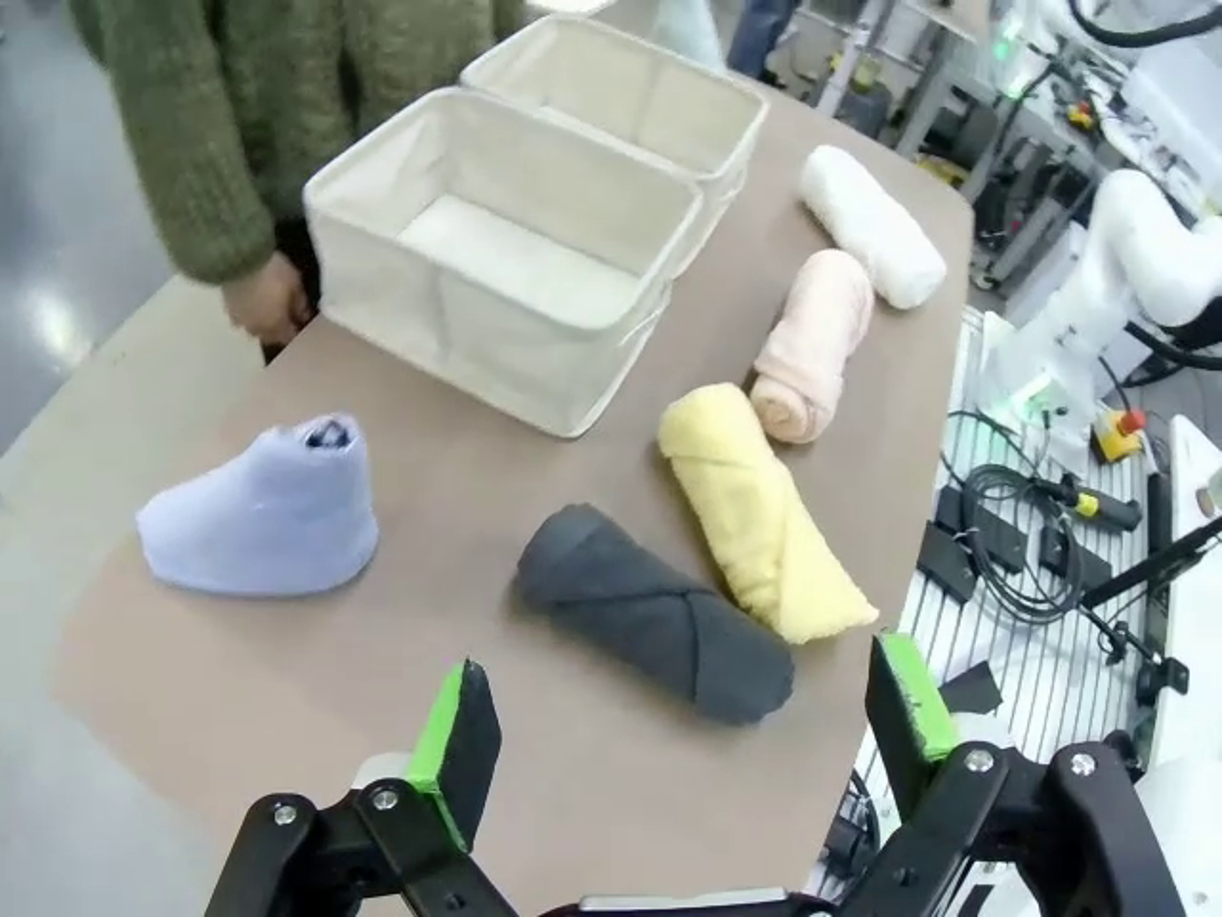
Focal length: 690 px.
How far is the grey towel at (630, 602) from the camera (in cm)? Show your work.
Real size ≈ 20.8 cm
Edges: (532, 537), (782, 704)
Apparent size = √((782 − 532)² + (704 − 537)²) = 301 px
Depth = focal length × real size ÷ apparent size = 690 × 20.8 ÷ 301 = 47.7 cm
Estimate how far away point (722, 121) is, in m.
0.733
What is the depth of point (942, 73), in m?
1.768
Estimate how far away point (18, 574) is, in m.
1.163
